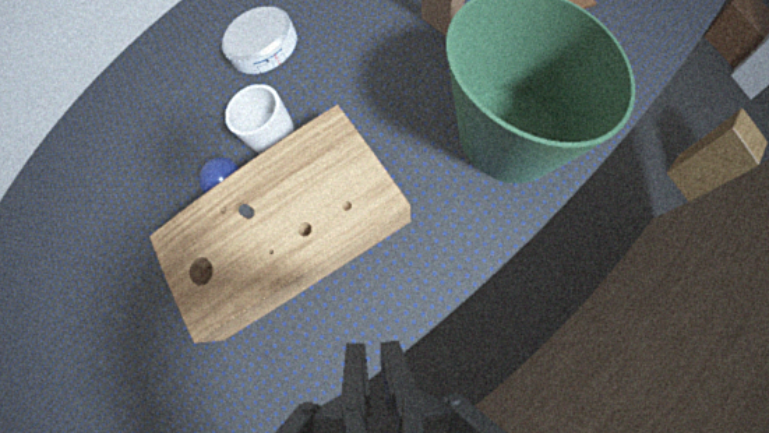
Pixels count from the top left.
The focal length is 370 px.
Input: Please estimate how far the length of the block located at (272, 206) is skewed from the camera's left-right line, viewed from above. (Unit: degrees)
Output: 33
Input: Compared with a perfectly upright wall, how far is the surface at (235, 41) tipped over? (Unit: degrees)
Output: 90
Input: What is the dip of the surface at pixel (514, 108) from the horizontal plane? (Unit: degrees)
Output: 0
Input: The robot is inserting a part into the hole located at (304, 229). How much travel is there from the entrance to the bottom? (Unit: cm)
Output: 1.6
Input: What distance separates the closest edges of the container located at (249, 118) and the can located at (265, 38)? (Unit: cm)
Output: 5.5
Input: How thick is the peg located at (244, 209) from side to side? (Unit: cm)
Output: 1.1
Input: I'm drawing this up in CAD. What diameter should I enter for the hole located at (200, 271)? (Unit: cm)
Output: 2.5
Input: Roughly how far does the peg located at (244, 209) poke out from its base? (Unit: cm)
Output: 1.0
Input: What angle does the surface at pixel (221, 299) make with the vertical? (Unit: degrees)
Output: 90
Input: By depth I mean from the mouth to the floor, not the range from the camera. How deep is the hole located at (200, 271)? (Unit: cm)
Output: 3.2
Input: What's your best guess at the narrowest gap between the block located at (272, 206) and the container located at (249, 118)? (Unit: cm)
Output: 2.2
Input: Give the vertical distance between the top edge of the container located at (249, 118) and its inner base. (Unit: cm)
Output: 4.8
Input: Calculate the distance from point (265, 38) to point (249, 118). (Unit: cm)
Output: 9.6
